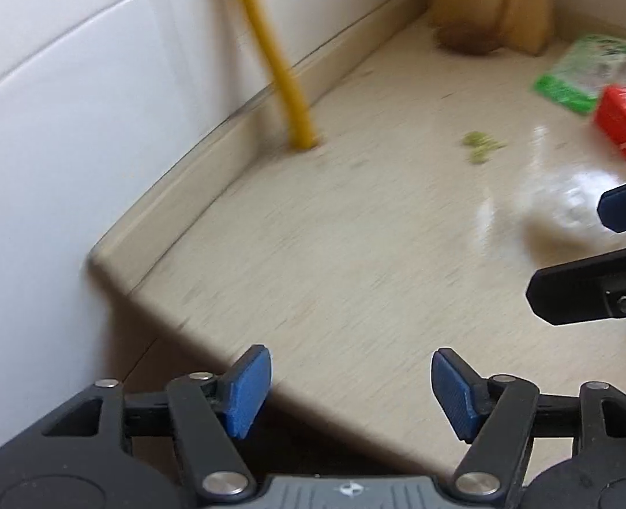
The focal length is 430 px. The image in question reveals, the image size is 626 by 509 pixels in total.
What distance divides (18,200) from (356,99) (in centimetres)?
30.5

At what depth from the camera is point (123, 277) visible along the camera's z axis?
26.8 centimetres

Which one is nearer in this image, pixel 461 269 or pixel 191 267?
pixel 461 269

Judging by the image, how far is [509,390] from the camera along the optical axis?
0.093 metres

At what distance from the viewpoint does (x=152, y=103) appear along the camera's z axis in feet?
0.844

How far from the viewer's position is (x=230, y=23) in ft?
0.928

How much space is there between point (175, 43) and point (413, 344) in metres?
0.240

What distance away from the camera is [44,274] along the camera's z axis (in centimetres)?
22.7

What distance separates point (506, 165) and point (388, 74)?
17.2cm

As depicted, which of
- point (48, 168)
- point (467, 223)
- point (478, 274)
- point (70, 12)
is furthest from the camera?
point (467, 223)

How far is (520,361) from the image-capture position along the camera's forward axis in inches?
8.33

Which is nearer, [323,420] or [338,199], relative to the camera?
[323,420]

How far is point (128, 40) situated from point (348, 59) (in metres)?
0.256

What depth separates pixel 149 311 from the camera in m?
0.268

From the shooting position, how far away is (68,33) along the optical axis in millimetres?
185

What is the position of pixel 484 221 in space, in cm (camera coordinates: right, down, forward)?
(11.7, -2.2, 27.7)

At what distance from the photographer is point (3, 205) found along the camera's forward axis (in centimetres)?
19.0

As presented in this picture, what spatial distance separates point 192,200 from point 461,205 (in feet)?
0.626

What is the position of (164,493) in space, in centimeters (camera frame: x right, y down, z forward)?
(-2.3, 3.5, 5.5)

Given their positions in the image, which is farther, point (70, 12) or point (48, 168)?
point (48, 168)

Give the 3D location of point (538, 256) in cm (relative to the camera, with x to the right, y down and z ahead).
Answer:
(14.5, 0.1, 25.3)

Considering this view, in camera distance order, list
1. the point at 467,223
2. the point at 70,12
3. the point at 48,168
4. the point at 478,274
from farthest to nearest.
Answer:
the point at 467,223
the point at 478,274
the point at 48,168
the point at 70,12

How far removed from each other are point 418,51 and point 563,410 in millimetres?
457
